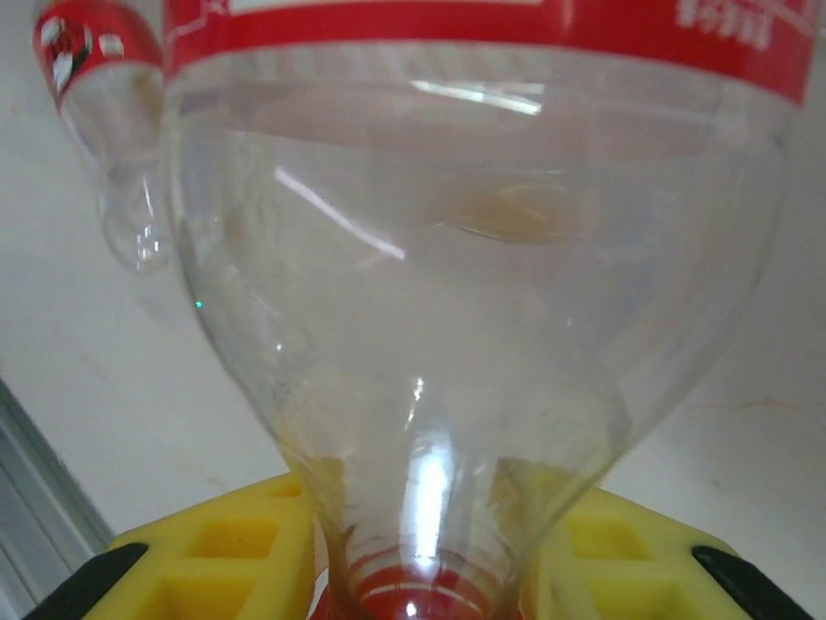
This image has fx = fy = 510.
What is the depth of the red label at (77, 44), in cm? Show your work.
Physical size ≈ 6.3 cm
Edges: (37, 58), (145, 21)
Size in the image = √((145 − 37)² + (58 − 21)²) = 114 px
Depth = focal length × physical size ÷ size in the image = 510 × 6.3 ÷ 114 = 28.2 cm
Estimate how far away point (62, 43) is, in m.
0.277
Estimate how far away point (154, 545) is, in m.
0.064
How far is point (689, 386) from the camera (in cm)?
21.4
